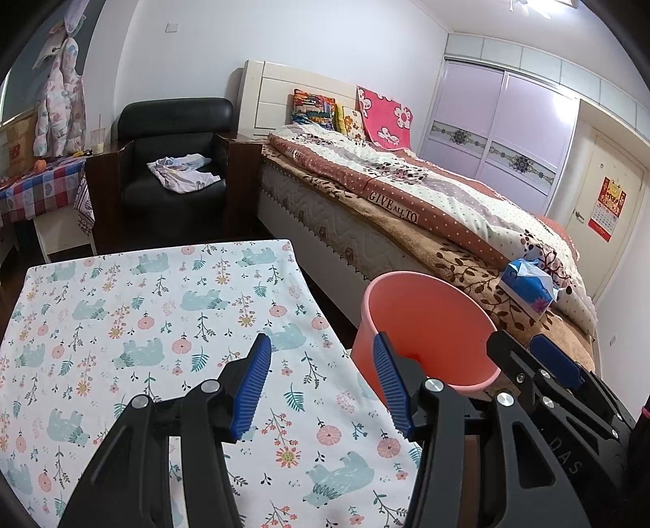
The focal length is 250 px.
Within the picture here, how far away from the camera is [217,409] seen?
0.07m

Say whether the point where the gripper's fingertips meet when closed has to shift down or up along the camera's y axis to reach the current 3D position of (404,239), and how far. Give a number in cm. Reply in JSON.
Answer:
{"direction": "up", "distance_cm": 12.9}

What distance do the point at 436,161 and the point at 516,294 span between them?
2860 mm

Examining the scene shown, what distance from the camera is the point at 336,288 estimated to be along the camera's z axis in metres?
0.91

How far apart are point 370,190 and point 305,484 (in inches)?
30.10

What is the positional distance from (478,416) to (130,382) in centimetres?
28.1

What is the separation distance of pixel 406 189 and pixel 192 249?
1.995 ft

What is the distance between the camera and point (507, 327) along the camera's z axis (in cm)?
41.6

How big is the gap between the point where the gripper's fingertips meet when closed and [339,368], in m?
0.14

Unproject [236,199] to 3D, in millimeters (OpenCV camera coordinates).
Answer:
(-453, -398, 1217)

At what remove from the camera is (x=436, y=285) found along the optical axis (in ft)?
1.30

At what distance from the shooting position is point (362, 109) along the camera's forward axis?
186.2cm

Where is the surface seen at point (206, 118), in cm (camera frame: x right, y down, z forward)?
(-76.3, -102.6, 126.7)

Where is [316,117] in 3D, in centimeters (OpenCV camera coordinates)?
(-5.1, -117.4, 159.6)

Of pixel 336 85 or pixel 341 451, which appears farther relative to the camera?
pixel 336 85

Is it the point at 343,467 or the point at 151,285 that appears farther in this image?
the point at 151,285

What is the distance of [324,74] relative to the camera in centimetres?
158.8

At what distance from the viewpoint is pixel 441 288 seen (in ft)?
1.29

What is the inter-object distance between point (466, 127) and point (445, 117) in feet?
1.03

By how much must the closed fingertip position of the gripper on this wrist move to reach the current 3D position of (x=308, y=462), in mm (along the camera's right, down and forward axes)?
(-12, 126, 40)

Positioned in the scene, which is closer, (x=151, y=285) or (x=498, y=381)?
(x=151, y=285)

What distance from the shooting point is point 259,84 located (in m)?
1.35

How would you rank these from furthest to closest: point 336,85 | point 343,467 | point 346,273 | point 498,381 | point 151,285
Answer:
point 336,85 → point 346,273 → point 498,381 → point 151,285 → point 343,467

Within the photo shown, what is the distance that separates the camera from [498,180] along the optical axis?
2068mm

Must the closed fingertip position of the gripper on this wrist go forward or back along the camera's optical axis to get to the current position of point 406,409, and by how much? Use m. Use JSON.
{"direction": "back", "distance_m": 0.059}

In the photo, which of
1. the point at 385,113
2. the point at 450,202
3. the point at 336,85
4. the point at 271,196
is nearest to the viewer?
the point at 450,202

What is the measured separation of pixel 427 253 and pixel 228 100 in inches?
67.34
